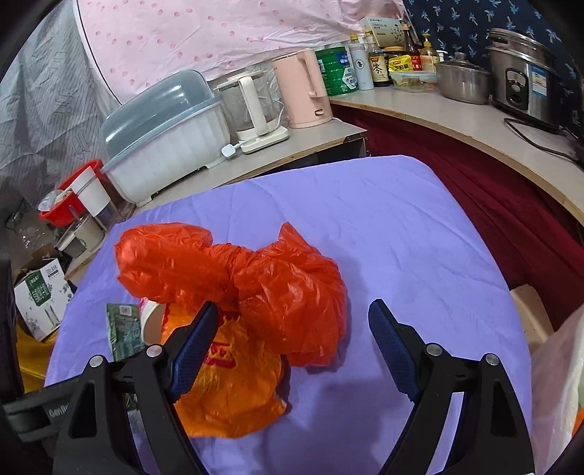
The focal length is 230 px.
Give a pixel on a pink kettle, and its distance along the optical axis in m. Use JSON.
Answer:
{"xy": [304, 87], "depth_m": 0.532}

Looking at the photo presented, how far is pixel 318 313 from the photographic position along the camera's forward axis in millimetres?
119

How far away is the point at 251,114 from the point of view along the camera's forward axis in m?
0.507

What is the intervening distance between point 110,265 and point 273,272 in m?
0.383

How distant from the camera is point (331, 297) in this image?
128 millimetres

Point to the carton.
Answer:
(43, 298)

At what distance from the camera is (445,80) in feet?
1.324

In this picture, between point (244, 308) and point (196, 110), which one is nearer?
point (244, 308)

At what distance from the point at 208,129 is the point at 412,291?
577 millimetres

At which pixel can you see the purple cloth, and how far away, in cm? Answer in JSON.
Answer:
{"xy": [401, 237], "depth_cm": 20.6}

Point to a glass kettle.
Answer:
(251, 105)

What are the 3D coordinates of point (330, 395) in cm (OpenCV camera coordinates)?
(2.5, 10.1, 12.7)

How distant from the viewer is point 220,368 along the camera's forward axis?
114 mm

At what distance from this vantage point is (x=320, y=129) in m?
0.575

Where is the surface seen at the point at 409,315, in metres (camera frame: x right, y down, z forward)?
(0.089, 0.053, 0.152)

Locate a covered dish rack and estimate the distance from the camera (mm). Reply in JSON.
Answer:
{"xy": [164, 135], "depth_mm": 458}

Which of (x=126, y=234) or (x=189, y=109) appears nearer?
(x=126, y=234)

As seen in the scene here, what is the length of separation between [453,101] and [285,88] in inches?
19.38

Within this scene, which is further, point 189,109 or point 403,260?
point 189,109

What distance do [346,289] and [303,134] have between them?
523 millimetres

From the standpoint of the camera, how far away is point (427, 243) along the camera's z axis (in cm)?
19.2

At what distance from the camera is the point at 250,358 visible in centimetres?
12.6

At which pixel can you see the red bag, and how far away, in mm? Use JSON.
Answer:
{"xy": [278, 281], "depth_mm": 120}
